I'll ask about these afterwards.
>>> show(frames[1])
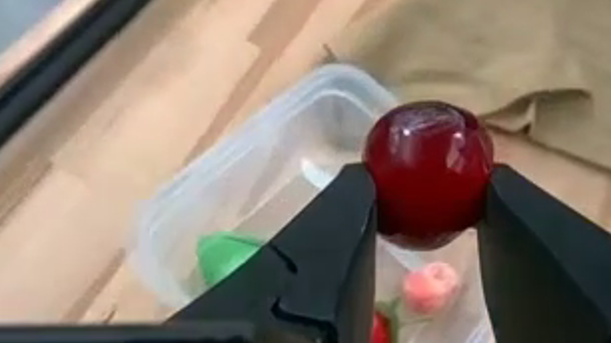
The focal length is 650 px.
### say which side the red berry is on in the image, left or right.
Right

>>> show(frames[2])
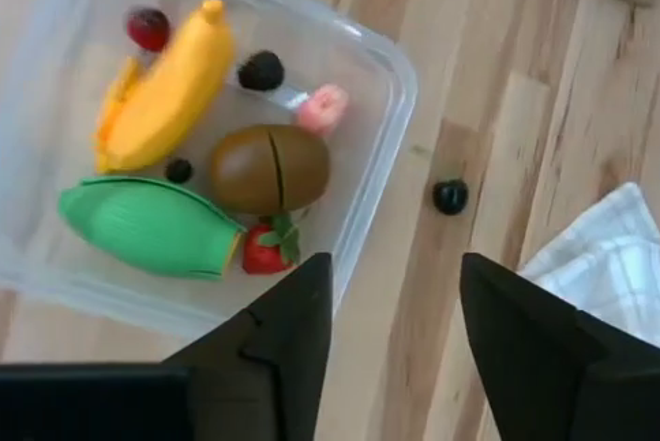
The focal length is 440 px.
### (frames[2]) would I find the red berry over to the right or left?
Left

